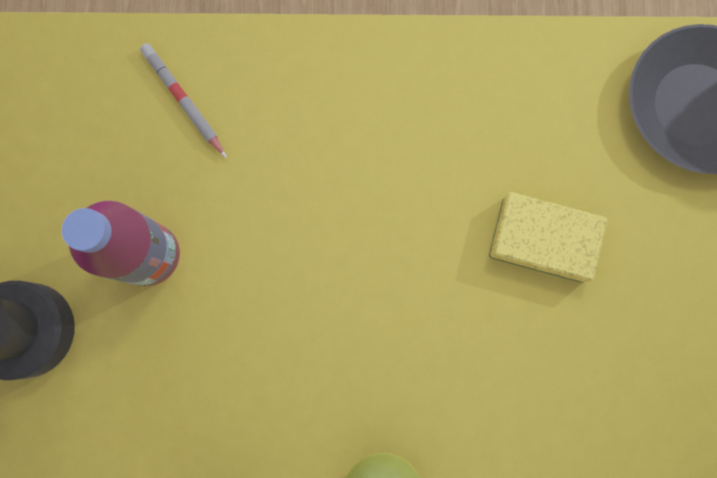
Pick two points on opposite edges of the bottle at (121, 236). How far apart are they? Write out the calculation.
True size ≈ 5.6 cm
Endpoints: (111, 278), (129, 207)
Apparent size = √((129 - 111)² + (278 - 207)²) = 73 px
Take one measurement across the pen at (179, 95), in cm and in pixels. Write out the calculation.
True size ≈ 13.5 cm
Endpoints: (142, 45), (226, 157)
Apparent size = √((226 - 142)² + (157 - 45)²) = 140 px
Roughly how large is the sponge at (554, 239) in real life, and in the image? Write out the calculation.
True size ≈ 9.3 cm
Endpoints: (496, 224), (600, 251)
Apparent size = √((600 - 496)² + (251 - 224)²) = 107 px
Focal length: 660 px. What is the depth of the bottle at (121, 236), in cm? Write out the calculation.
Distance = focal length × true size / apparent size = 660 × 5.6 / 73 = 50.6 cm
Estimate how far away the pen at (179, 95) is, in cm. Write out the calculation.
Distance = focal length × true size / apparent size = 660 × 13.5 / 140 = 63.6 cm
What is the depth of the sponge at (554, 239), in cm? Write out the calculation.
Distance = focal length × true size / apparent size = 660 × 9.3 / 107 = 57.4 cm
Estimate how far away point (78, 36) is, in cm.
63.6
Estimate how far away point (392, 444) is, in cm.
57.9
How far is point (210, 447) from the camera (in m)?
0.579
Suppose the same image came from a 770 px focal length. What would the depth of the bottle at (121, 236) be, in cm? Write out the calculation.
Distance = focal length × true size / apparent size = 770 × 5.6 / 73 = 59.1 cm
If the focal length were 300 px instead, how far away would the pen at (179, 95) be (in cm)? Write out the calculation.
Distance = focal length × true size / apparent size = 300 × 13.5 / 140 = 28.9 cm
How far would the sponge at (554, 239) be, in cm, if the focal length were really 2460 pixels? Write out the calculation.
Distance = focal length × true size / apparent size = 2460 × 9.3 / 107 = 213.8 cm
